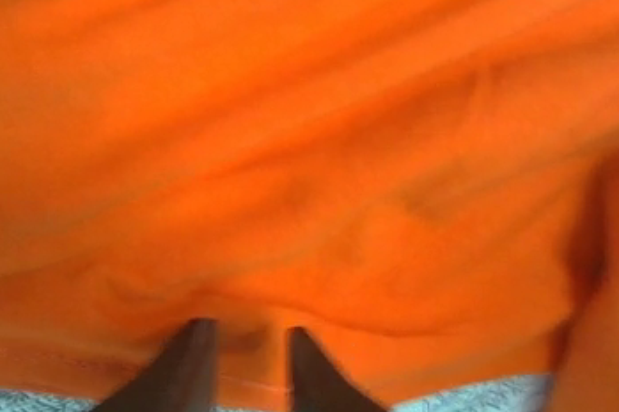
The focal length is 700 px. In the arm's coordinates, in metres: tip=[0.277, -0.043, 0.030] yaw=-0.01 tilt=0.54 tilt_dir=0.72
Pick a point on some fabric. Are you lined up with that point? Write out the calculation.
Fabric: pixel (421, 91)
Going straight down, the gripper lands at: (229, 315)
Gap right in the picture ≈ 0.045 m
Gap up in the picture ≈ 0.045 m
Picture right, in the arm's axes = (cos(yaw), sin(yaw)) = (cos(-0.01), sin(-0.01)) = (1.000, -0.010)
Picture up, in the arm's axes = (-sin(yaw), cos(yaw)) = (0.010, 1.000)
Move = gap right × picture right + gap up × picture up = 0.045 × (1.000, -0.010) + 0.045 × (0.010, 1.000) = (0.045, 0.045) m
Goal = tip + move = (0.277, -0.043) + (0.045, 0.045) = (0.322, 0.002) m
Distance to move = √(0.045² + 0.045²) = 0.064 m
Lined up (within 0.02 m)? 0.064 ≥ 0.02, so no
